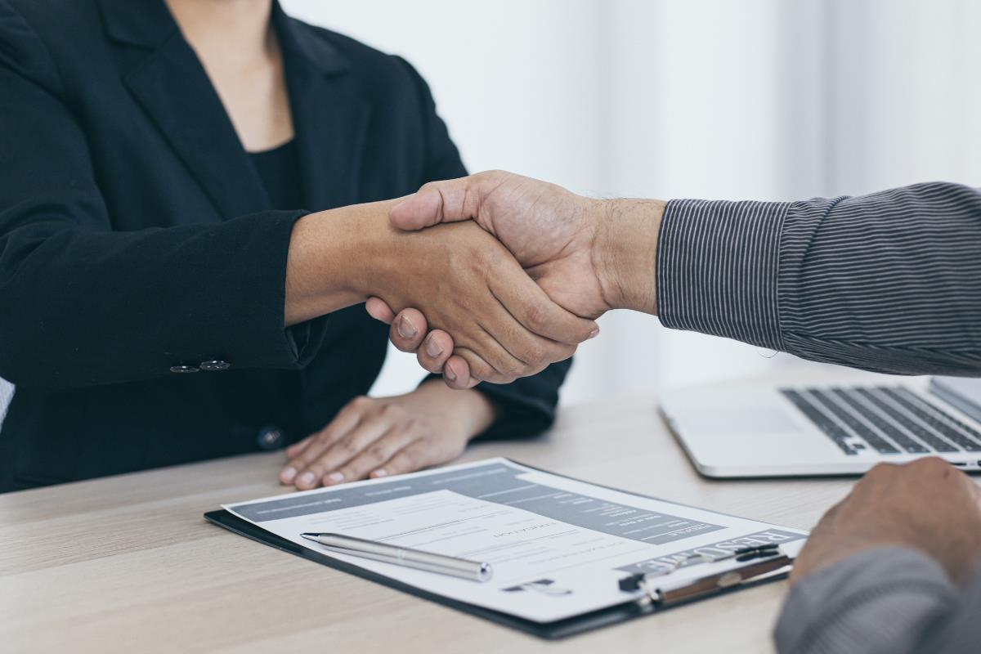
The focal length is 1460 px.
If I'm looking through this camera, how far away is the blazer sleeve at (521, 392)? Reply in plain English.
About 132.0 cm.
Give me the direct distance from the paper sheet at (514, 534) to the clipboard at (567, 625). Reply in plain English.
Roughly 15.4 cm.
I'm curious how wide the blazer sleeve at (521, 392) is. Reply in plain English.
13.5 cm, roughly.
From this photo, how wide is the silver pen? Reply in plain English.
Maybe 1.1 cm.
